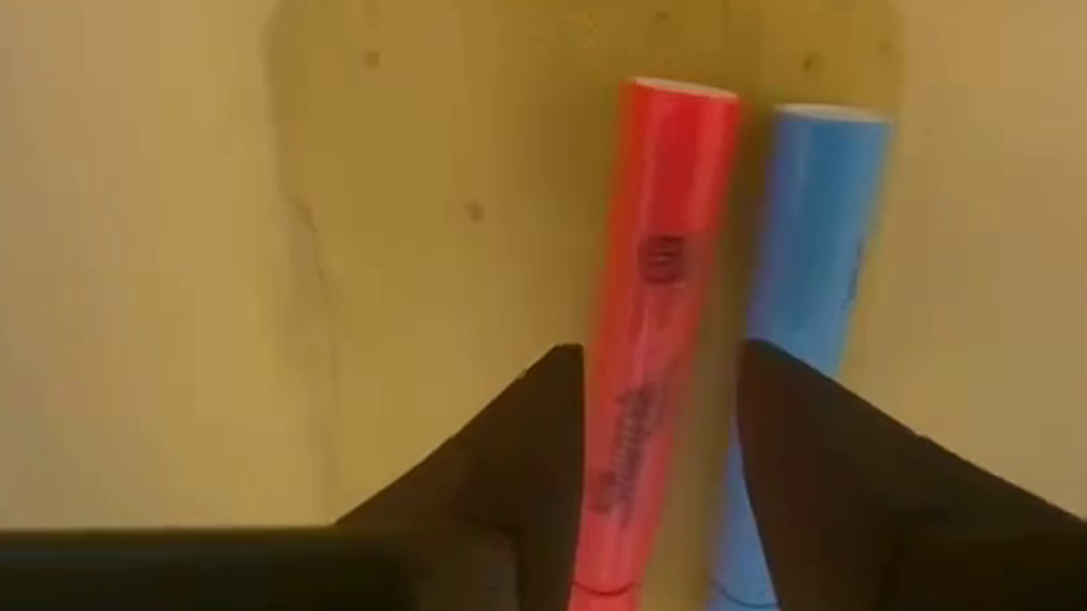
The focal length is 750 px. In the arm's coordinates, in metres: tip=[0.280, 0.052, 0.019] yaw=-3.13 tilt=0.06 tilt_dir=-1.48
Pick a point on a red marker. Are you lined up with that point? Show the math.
Red marker: pixel (653, 265)
Going straight down, the gripper lands at: (660, 337)
Offset right in the image: about -0.002 m
Offset up in the image: about 0.012 m
Image right, in the arm's axes = (cos(yaw), sin(yaw)) = (cos(-3.13), sin(-3.13)) = (-1.000, -0.012)
Image up, in the arm's axes = (-sin(yaw), cos(yaw)) = (0.012, -1.000)
Move = offset right * image right + offset up * image up = -0.002 * (-1.000, -0.012) + 0.012 * (0.012, -1.000) = (0.002, -0.012) m
Target = tip + move = (0.280, 0.052) + (0.002, -0.012) = (0.282, 0.040) m
Distance to move = sqrt(0.002^2 + (-0.012)^2) = 0.012 m
Lined up (within 0.02 m)? 0.012 < 0.02, so yes
